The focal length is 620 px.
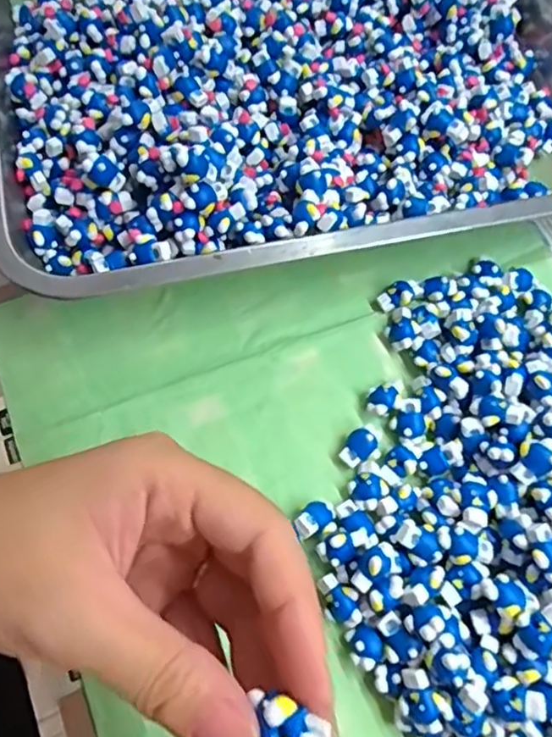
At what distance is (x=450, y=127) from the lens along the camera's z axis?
329 mm

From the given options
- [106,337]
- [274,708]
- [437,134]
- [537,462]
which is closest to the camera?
[274,708]

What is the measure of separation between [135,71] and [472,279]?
20.9 centimetres

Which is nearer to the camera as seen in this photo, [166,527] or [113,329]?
[166,527]

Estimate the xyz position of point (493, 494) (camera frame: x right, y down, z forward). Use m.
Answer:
(0.094, 0.054, 0.282)

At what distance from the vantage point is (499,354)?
309 millimetres

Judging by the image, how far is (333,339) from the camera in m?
0.32

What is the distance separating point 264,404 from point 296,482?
4.0 centimetres

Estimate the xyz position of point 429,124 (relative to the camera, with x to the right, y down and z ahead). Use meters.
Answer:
(0.082, -0.132, 0.334)

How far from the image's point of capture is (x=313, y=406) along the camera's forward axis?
307 mm

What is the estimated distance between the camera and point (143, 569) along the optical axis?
7.52 inches

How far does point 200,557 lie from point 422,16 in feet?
1.11

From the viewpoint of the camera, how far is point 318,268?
330mm

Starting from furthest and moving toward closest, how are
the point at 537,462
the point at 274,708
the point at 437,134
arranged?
the point at 437,134 → the point at 537,462 → the point at 274,708

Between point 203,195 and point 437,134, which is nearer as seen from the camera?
point 203,195

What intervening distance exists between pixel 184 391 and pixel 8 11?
0.27 metres

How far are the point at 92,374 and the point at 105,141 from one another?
11.8cm

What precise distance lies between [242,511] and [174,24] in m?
0.27

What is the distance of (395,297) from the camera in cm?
32.6

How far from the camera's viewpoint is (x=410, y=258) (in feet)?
1.14

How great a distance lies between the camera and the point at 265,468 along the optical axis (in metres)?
0.29

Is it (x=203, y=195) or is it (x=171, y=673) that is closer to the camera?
(x=171, y=673)

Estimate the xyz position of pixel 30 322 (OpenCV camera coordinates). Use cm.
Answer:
(-12.6, -2.4, 30.7)
